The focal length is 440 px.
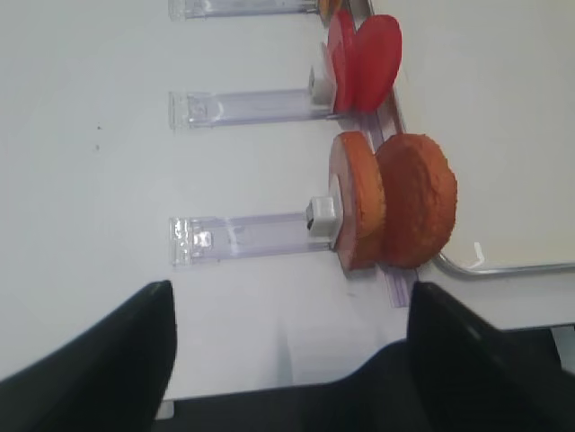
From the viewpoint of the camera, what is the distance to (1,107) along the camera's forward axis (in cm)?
39.4

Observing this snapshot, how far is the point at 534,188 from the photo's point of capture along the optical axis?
38.0 cm

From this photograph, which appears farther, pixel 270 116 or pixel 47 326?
pixel 270 116

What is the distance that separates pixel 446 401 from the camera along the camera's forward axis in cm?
9.4

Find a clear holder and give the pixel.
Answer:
[243,238]

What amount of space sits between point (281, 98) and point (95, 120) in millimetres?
167

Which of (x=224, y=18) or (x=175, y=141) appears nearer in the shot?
(x=175, y=141)

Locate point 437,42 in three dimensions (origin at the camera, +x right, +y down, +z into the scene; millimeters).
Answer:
(151, -155, 450)

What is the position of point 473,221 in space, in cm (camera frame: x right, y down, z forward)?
(15.2, 2.1, 36.5)

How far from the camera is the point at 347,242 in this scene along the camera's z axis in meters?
0.294

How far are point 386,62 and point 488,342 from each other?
0.292 meters

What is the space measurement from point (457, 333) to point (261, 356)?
0.244 meters

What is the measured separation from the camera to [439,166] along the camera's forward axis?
10.76 inches

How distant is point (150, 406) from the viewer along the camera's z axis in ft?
0.335

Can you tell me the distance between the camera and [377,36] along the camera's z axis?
13.90 inches

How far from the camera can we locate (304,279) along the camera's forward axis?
336mm

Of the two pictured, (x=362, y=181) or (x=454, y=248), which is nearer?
(x=362, y=181)

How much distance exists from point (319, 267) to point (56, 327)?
0.194 m
